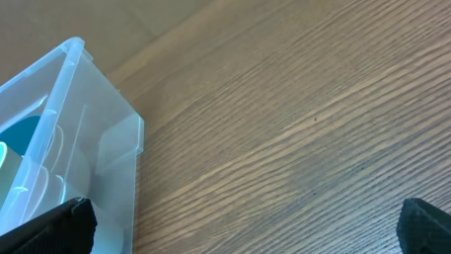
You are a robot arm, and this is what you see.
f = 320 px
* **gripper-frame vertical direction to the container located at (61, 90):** down
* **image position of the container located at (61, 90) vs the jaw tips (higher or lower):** higher
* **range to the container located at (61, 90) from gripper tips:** 25.2 cm
